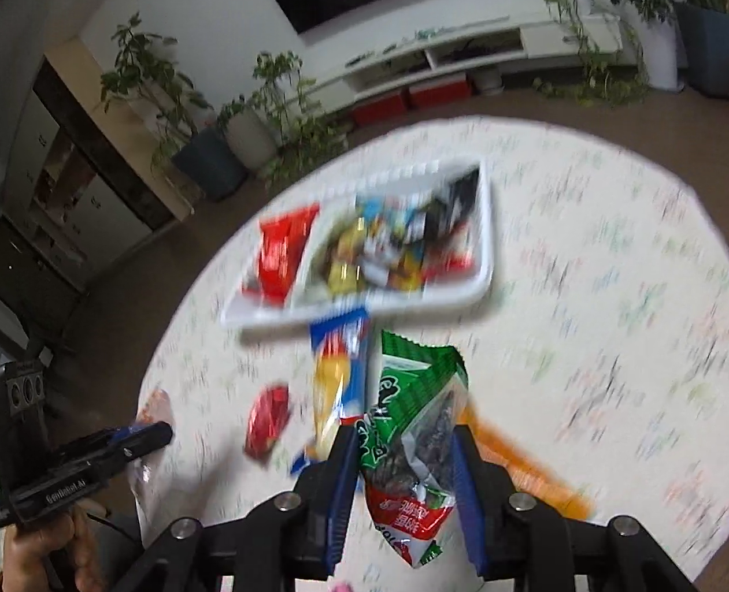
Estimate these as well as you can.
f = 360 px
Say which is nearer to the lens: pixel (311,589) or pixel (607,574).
Pixel (607,574)
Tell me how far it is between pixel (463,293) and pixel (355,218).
~14.1 centimeters
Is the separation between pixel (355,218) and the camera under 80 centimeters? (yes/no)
Yes
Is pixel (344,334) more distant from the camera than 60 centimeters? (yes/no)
No
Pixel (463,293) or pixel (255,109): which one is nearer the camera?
Pixel (463,293)
